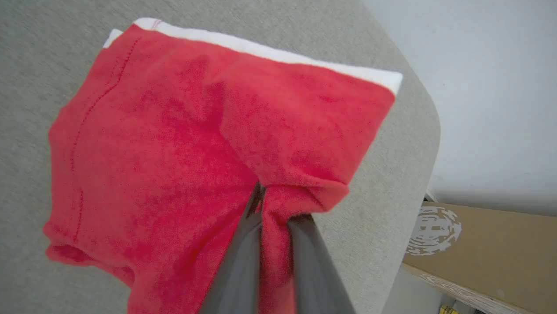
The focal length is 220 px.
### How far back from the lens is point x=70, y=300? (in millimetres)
132

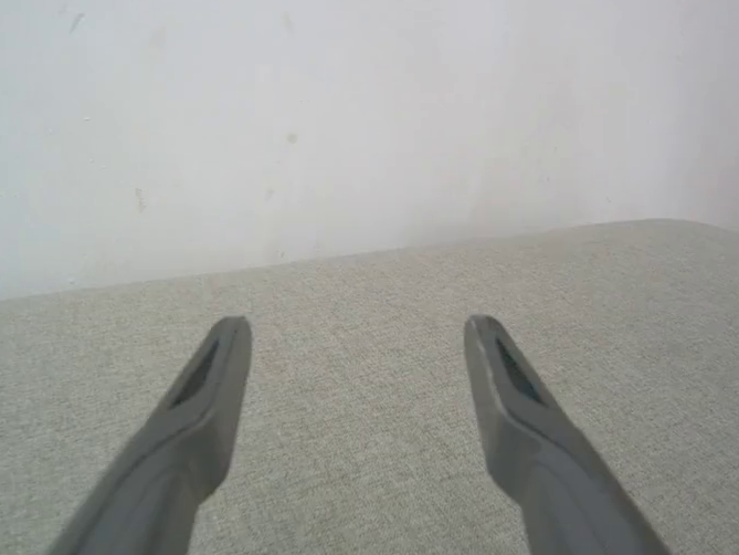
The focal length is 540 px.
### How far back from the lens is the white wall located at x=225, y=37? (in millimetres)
410

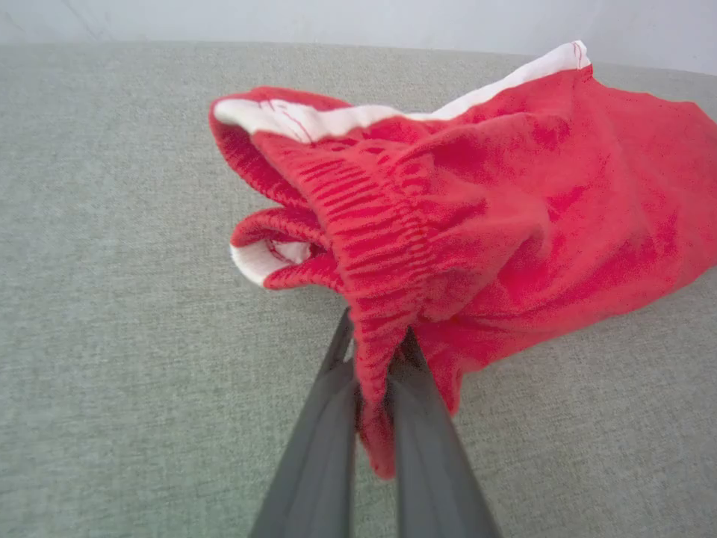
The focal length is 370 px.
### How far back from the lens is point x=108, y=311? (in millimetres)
140

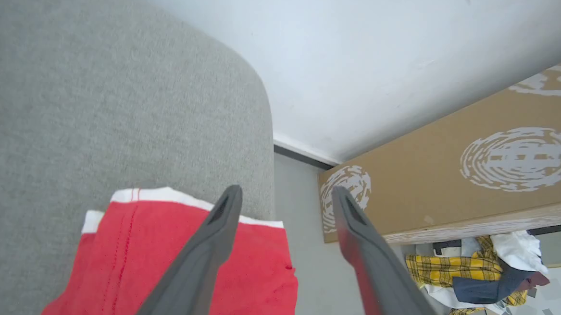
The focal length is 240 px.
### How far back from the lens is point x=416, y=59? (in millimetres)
485

